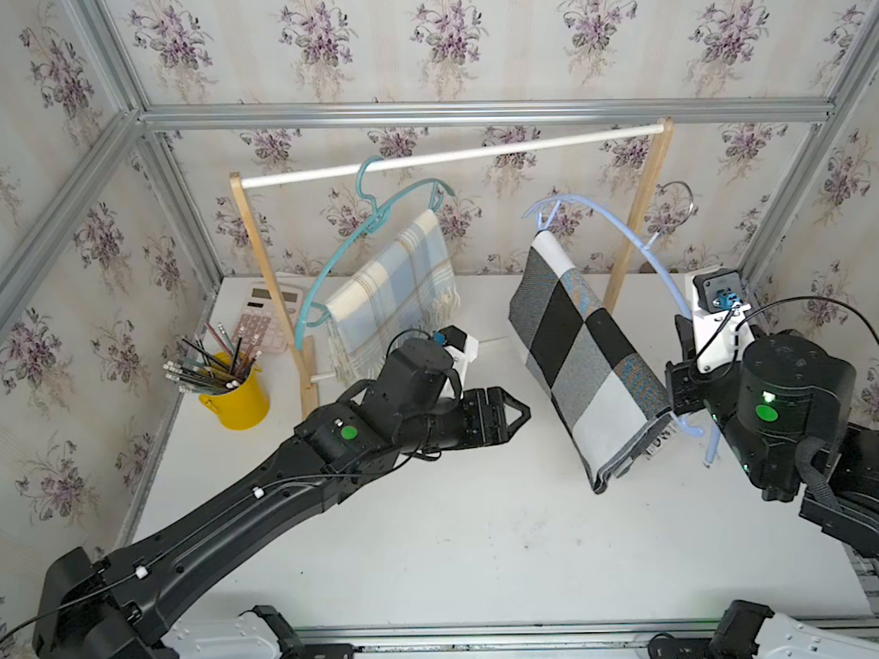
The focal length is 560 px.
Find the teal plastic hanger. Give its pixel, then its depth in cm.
(320, 318), 80.4 cm
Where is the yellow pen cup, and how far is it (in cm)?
(245, 407), 92.3 cm
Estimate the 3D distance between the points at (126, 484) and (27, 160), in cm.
53.4
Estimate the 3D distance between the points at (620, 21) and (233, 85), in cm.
64.7
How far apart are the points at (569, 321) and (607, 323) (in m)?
0.048
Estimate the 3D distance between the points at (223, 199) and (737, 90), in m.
0.990
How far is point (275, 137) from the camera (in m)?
1.033
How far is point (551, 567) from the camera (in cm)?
84.3
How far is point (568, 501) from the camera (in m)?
0.936
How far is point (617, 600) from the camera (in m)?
0.833
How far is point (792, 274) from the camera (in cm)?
112.6
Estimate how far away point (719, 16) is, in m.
0.878
